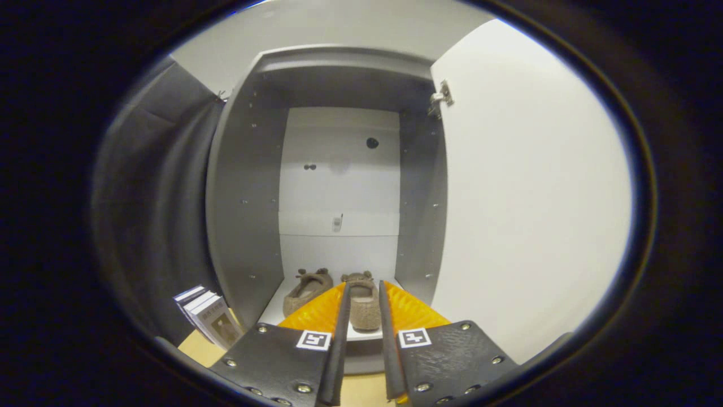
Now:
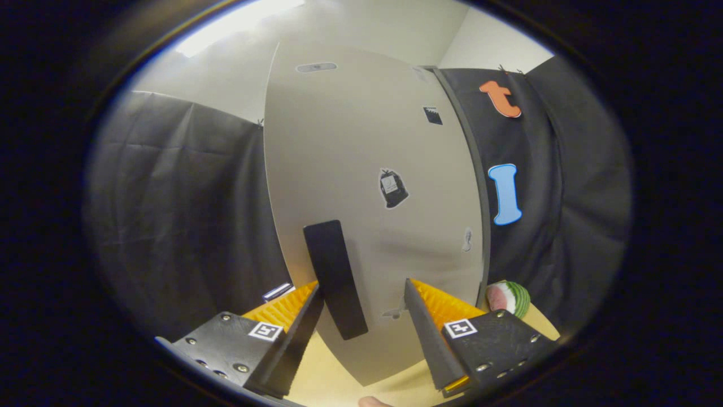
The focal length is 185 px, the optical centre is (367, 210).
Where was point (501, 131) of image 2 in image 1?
hidden
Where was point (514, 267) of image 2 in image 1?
hidden
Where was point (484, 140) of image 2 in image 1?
hidden
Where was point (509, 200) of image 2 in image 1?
hidden
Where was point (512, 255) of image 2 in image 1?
hidden
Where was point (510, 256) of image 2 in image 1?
hidden
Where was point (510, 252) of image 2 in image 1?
hidden
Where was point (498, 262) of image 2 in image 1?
hidden
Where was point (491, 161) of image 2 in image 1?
hidden
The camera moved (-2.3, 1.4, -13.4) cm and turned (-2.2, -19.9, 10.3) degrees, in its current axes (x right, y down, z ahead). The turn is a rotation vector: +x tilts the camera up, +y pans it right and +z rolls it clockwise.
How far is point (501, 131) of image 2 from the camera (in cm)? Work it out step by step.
In image 1: hidden, so can't triangulate
Estimated depth: about 62.4 cm
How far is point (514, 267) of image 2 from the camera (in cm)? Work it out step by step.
In image 1: hidden, so can't triangulate
Estimated depth: about 67.9 cm
